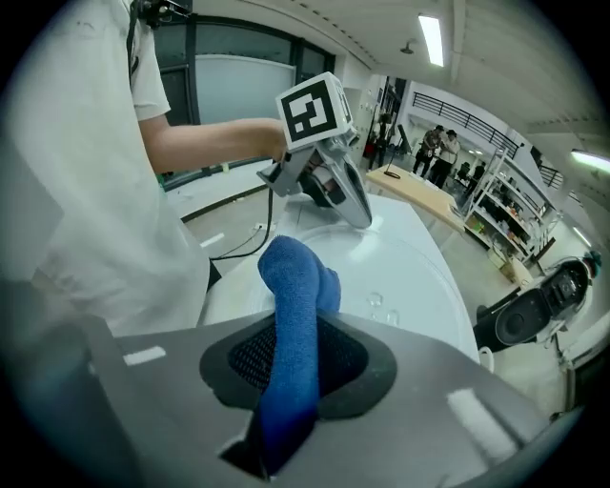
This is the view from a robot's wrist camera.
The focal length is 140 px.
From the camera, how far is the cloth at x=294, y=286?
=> Looks like 9 cm.
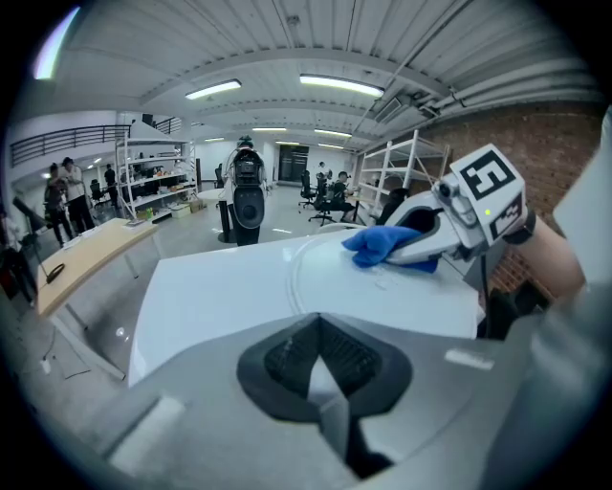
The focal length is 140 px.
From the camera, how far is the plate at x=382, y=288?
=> Looks like 16 cm.
